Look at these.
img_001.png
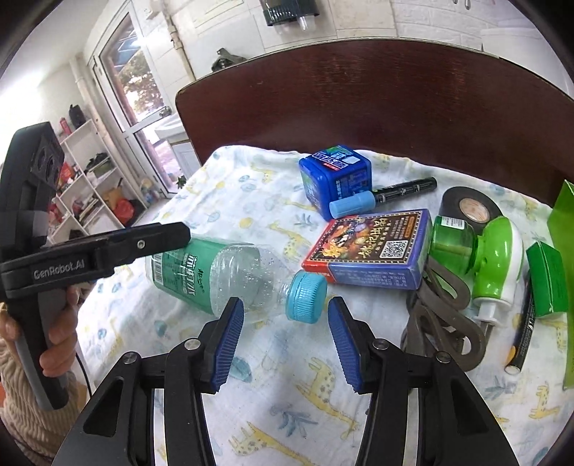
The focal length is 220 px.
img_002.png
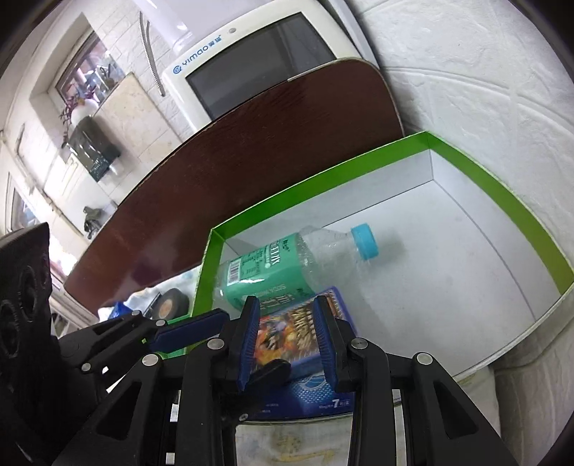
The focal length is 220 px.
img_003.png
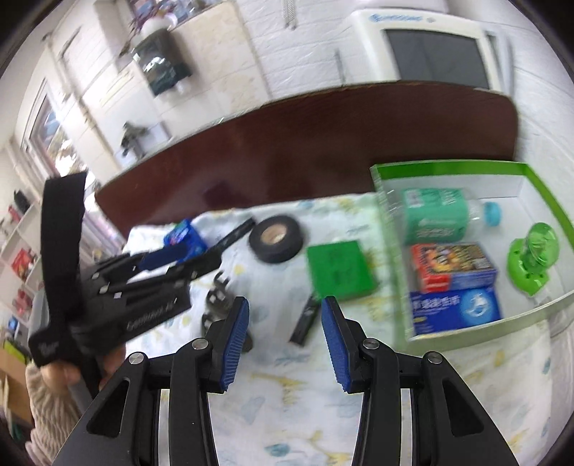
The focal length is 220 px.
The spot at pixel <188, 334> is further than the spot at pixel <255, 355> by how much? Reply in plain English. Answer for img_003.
Depth difference is 3.4 cm.
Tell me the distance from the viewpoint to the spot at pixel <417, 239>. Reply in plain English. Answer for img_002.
Estimated at 18.0 cm.
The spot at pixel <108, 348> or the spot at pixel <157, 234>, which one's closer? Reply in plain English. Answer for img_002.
The spot at pixel <108, 348>, I think.
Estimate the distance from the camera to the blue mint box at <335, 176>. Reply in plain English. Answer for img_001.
That's 18.2 cm.
